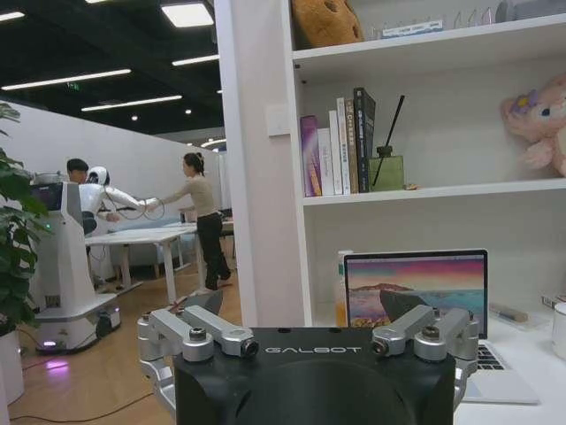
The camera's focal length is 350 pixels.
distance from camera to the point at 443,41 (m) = 0.77
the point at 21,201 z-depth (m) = 2.09
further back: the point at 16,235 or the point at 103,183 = point at 103,183
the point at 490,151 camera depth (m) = 0.99
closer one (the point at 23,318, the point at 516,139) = point at 516,139
